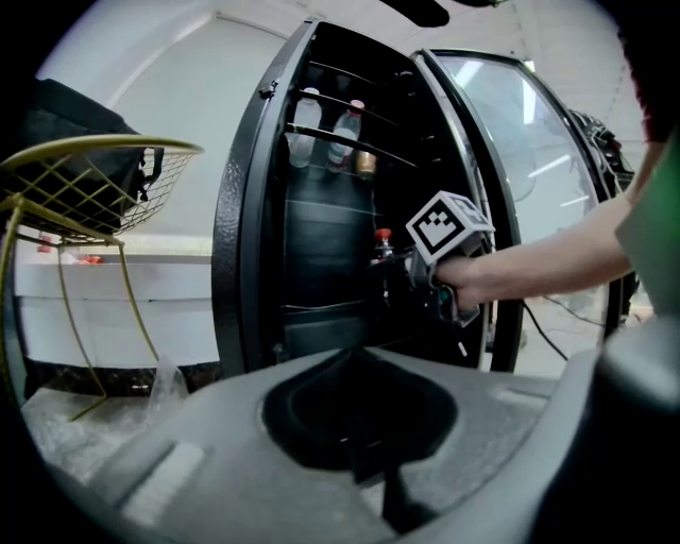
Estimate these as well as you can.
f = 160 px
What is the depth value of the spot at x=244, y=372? 0.089 m
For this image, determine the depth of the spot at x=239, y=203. 0.094 m
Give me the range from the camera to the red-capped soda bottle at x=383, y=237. 0.298 m
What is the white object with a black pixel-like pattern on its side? A cube with a printed marker
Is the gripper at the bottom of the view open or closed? It isn't clear from this view whether the gripper is open or closed.
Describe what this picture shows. A wide-angle view shows a person's arm reaching with a handheld device bearing a patterned cube toward an open black cabinet with bottles inside, beside a gold wire frame holding a black bag.
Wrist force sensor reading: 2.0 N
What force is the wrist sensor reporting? 2.0 N
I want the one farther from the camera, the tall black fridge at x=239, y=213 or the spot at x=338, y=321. the spot at x=338, y=321
